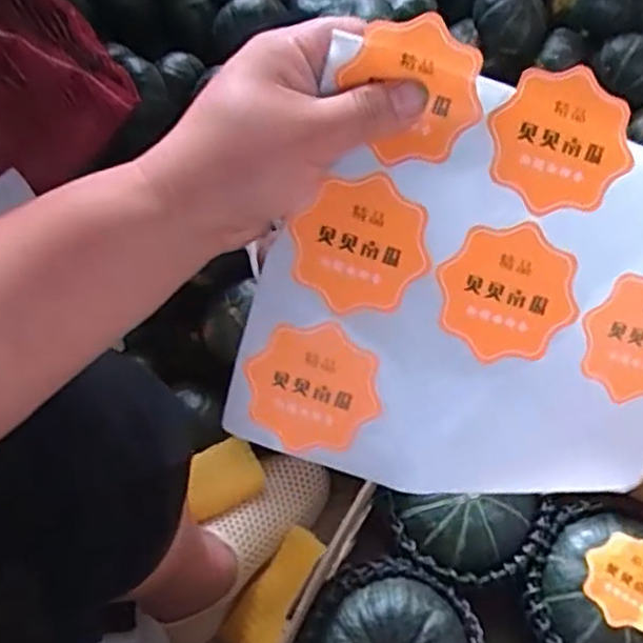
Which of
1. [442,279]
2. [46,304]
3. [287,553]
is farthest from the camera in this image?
[287,553]

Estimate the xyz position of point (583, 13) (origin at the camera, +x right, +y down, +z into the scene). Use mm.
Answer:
(327, -382, 885)

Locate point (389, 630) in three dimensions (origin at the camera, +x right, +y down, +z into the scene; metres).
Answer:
(0.043, 0.196, 0.428)

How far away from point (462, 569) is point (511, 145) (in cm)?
29.2

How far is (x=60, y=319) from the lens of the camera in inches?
11.01

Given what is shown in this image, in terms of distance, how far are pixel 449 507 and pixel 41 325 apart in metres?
0.298

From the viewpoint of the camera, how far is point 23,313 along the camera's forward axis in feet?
0.899

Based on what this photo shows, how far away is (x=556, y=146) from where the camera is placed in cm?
29.4

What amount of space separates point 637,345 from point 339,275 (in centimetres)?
13.6

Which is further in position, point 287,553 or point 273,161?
point 287,553

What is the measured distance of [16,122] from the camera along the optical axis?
2.230ft

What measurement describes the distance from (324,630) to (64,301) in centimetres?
28.1

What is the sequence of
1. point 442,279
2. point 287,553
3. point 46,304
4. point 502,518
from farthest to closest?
point 287,553, point 502,518, point 442,279, point 46,304

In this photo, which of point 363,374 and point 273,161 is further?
point 363,374

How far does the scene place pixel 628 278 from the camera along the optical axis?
300 millimetres

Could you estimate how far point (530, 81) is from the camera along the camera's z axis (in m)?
0.293

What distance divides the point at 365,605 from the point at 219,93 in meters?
0.325

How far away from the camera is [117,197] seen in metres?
0.279

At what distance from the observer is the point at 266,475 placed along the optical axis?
0.710 meters

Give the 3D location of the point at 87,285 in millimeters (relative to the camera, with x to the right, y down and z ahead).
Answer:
(-93, -14, 279)

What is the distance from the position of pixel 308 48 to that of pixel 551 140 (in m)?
0.107

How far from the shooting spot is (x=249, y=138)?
0.895 ft

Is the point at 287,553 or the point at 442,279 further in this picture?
the point at 287,553
